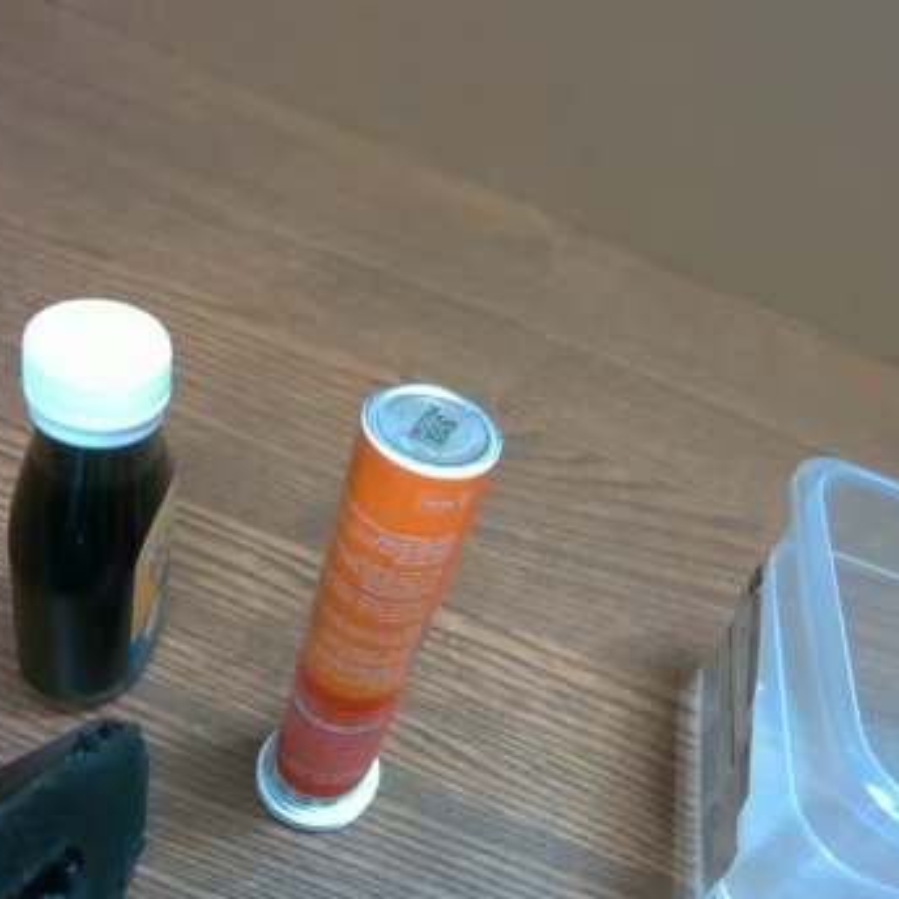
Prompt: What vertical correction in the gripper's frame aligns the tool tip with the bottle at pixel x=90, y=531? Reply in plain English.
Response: The up/down move of the end effector in its own frame that lines it up with the bottle at pixel x=90, y=531 is 0.025 metres down.

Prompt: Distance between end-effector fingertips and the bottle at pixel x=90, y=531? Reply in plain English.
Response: The bottle at pixel x=90, y=531 is located 0.145 metres from the end effector's fingertips.

